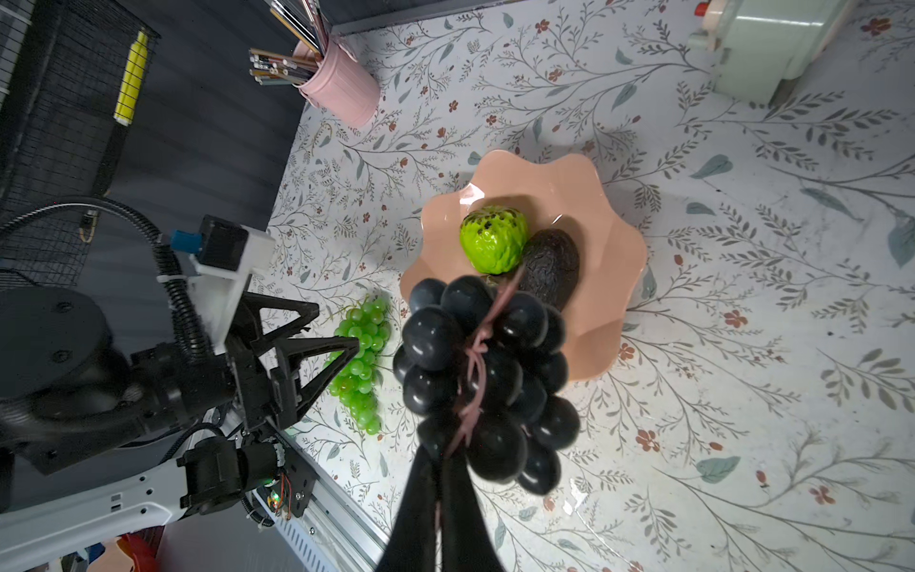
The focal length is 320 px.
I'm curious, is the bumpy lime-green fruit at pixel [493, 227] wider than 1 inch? yes
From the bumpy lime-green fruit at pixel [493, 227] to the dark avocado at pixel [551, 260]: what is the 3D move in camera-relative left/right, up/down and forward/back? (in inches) right: 2.0 inches; down: 1.3 inches; back: 0.9 inches
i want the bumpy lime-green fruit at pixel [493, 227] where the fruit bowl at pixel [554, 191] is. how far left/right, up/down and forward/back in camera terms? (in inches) right: 2.7 inches; up: 1.5 inches; forward: 0.6 inches
